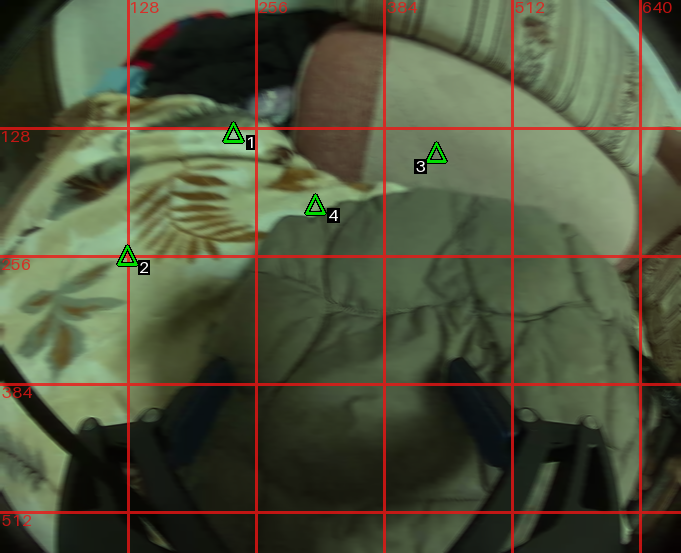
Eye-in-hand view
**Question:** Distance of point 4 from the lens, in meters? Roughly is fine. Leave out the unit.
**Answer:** 0.25

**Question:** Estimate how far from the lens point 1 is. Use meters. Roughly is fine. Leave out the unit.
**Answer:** 0.26

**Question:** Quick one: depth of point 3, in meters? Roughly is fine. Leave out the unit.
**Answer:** 0.28

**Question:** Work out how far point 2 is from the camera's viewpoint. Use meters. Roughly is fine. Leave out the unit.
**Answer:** 0.19

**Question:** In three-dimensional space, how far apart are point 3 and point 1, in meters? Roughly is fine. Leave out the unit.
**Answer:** 0.25

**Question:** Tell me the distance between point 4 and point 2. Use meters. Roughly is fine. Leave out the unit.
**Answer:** 0.19

